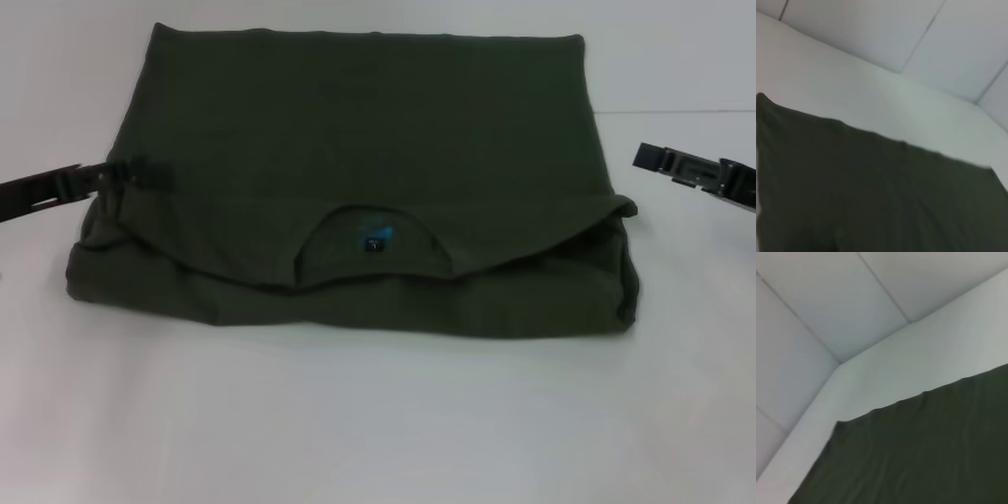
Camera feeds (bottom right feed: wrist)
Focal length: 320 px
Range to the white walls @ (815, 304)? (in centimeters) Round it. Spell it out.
one hundred sixteen centimetres

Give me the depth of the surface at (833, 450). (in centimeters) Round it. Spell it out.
seventy-one centimetres

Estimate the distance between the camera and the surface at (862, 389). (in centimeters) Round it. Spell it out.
ninety centimetres

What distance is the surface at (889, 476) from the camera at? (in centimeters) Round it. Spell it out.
forty-nine centimetres

